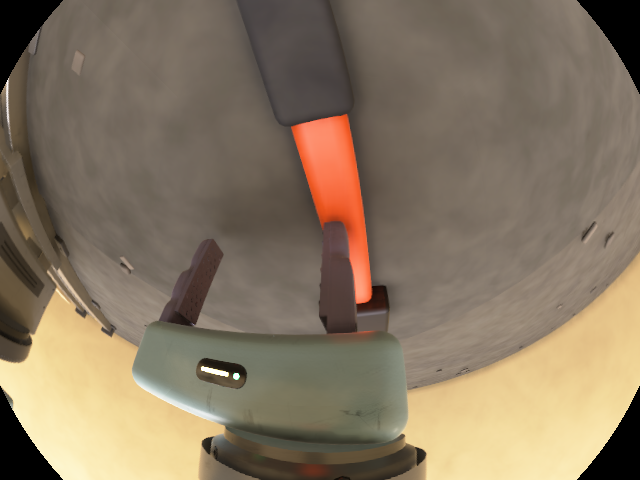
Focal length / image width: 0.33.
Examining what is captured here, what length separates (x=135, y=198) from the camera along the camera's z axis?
0.124 metres

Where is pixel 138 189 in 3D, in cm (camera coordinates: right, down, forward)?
(-14.1, -3.9, 11.8)

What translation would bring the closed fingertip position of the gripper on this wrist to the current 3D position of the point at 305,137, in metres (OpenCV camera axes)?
(-0.009, -0.040, -0.036)

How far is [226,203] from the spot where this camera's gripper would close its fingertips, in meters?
0.068

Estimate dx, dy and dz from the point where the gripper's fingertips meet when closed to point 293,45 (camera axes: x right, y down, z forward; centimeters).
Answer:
(-1.2, -6.6, -6.6)

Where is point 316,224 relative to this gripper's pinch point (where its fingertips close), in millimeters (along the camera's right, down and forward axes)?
(-5, -6, 18)

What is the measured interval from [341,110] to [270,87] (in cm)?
2.9

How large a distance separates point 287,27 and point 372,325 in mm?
214

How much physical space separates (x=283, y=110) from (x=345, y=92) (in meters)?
0.025

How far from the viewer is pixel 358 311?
0.554ft

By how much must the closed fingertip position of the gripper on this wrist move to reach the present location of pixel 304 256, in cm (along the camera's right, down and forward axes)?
(-1.5, 1.6, 4.0)

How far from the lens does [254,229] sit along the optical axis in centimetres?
14.2

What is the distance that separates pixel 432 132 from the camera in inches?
3.51

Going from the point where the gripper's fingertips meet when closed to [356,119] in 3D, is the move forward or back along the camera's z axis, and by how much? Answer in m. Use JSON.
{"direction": "back", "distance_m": 0.029}

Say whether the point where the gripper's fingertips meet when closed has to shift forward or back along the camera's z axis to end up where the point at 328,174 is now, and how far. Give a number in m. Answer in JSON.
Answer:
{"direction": "back", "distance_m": 0.024}

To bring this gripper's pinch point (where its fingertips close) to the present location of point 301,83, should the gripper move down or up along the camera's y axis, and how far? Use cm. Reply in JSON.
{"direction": "up", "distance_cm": 5.4}

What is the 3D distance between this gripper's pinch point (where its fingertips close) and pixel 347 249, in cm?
2.3

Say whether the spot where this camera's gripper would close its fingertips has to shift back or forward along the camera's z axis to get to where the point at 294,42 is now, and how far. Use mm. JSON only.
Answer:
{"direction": "back", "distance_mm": 67}

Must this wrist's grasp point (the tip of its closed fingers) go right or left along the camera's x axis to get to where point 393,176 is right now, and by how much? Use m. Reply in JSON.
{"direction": "right", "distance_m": 0.038}

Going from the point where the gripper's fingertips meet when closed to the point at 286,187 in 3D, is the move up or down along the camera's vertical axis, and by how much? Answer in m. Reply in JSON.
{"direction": "up", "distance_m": 0.026}
